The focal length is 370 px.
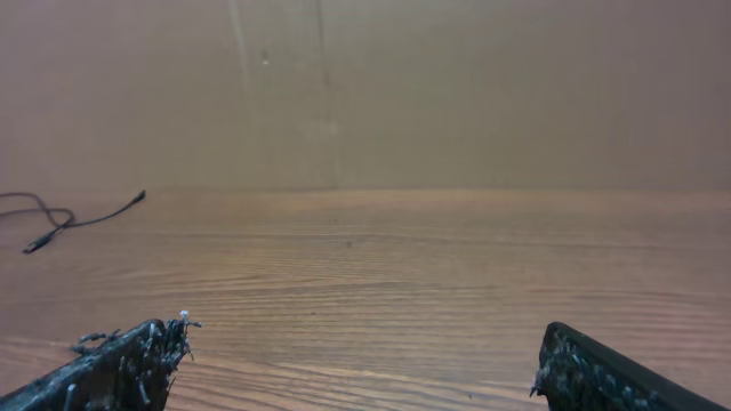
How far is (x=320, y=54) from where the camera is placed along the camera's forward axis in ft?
1.88

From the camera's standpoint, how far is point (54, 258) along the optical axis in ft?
1.70

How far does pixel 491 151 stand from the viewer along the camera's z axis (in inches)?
23.16

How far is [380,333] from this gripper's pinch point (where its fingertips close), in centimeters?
26.2

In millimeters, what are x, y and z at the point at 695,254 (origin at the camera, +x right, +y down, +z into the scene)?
(372, 56, 410)

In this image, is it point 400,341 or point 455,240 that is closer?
point 400,341

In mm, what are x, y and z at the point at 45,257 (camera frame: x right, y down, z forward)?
(-453, 77, 524)

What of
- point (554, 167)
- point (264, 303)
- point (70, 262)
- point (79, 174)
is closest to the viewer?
point (264, 303)

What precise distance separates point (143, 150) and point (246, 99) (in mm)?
244

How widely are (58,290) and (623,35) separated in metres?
0.80

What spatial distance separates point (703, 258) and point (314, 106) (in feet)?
1.78

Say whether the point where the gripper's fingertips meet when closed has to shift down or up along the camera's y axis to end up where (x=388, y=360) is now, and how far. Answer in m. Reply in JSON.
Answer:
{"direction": "down", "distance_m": 0.098}

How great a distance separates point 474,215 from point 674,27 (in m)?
0.35

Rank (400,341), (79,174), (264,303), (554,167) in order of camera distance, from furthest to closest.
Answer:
(79,174) > (554,167) > (264,303) > (400,341)

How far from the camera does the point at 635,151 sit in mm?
550

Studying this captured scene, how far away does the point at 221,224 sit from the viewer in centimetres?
57.2

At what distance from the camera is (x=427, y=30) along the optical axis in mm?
534

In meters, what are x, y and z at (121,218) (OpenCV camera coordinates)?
(-0.406, 0.025, 0.620)

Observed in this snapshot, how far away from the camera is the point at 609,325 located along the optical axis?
0.33m

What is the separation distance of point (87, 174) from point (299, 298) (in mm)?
623

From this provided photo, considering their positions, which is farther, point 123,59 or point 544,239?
point 123,59

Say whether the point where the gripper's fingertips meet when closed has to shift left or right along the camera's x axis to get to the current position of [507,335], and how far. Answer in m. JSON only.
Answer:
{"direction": "right", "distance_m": 0.130}

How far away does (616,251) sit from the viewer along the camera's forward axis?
426 mm

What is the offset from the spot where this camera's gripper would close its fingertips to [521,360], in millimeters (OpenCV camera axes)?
(132, 94, 209)

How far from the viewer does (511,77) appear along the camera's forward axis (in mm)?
539

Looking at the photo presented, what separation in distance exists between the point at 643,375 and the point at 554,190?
581mm

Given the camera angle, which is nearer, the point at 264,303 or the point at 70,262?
the point at 264,303
